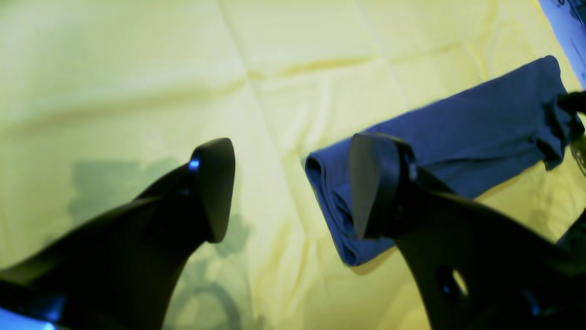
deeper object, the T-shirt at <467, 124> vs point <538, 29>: point <538, 29>
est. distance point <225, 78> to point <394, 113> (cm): 23.8
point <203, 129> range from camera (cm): 28.1
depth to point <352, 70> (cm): 35.9
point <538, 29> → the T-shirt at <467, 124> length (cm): 37.9
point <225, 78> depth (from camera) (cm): 30.4
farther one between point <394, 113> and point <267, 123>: point <394, 113>
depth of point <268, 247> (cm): 26.8
